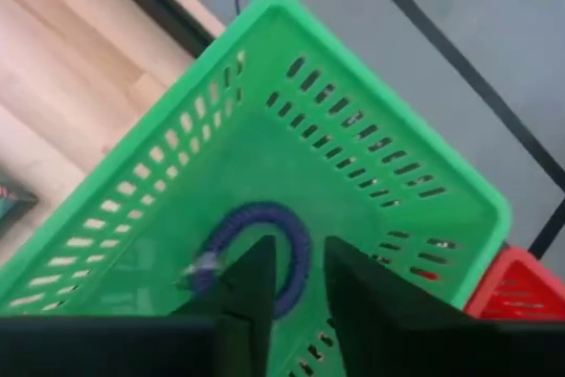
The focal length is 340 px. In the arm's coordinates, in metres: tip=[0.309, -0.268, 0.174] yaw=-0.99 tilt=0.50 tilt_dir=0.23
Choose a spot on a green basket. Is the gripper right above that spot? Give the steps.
Green basket: pixel (381, 189)
Spot straight below the gripper: (277, 241)
Error right in the image ≈ 0.044 m
Error up in the image ≈ 0.024 m
Image right, in the arm's axes = (cos(yaw), sin(yaw)) = (cos(-0.99), sin(-0.99)) = (0.549, -0.836)
Image up, in the arm's axes = (-sin(yaw), cos(yaw)) = (0.836, 0.549)
Move = error right * image right + error up * image up = 0.044 * (0.549, -0.836) + 0.024 * (0.836, 0.549) = (0.044, -0.024) m
Goal = tip + move = (0.309, -0.268) + (0.044, -0.024) = (0.353, -0.292) m
Distance to move = sqrt(0.044^2 + (-0.024)^2) = 0.050 m
Lined up (within 0.02 m)? 0.050 >= 0.02, so no
